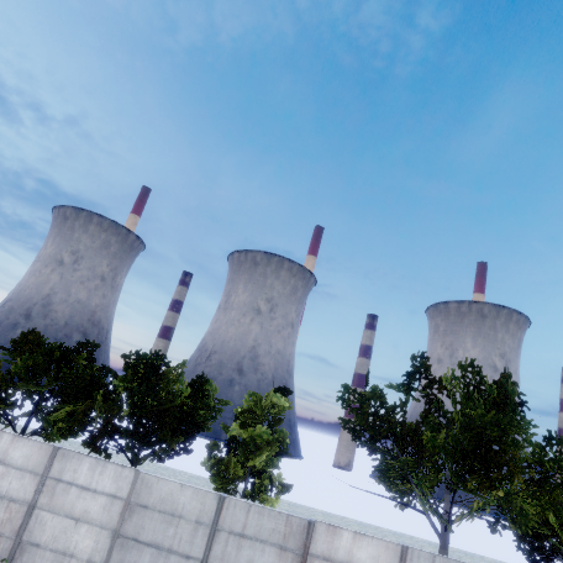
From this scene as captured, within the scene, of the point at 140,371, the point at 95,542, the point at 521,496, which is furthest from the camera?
the point at 140,371

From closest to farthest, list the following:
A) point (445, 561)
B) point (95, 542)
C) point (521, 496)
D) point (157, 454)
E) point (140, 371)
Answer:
point (445, 561), point (95, 542), point (521, 496), point (157, 454), point (140, 371)

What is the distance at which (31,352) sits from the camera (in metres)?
18.1

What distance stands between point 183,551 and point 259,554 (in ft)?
7.68

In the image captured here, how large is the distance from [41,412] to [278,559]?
11.9 meters

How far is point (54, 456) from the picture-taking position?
43.0 ft

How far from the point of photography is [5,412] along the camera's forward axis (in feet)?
56.4

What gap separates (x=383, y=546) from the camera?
11.6 metres

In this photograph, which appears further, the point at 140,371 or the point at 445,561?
the point at 140,371

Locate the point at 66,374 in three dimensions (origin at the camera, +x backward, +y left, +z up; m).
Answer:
(-17.65, 9.39, -4.21)

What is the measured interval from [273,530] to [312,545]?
4.24ft

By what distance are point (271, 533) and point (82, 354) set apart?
11575 millimetres

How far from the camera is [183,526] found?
1208 cm

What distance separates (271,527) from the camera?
11.9 meters

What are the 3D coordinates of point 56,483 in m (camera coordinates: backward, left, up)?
(-12.85, 7.22, -6.60)

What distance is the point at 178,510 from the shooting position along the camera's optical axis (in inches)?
482

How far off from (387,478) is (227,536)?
7.17m

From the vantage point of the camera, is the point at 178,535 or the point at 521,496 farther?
the point at 521,496

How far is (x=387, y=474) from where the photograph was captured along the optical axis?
15.6 m

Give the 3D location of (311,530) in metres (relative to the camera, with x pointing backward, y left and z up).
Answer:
(-11.74, -0.96, -7.67)

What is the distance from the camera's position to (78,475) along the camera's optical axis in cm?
1290

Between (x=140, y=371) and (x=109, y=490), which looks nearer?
(x=109, y=490)

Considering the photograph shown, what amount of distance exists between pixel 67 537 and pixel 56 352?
7721mm
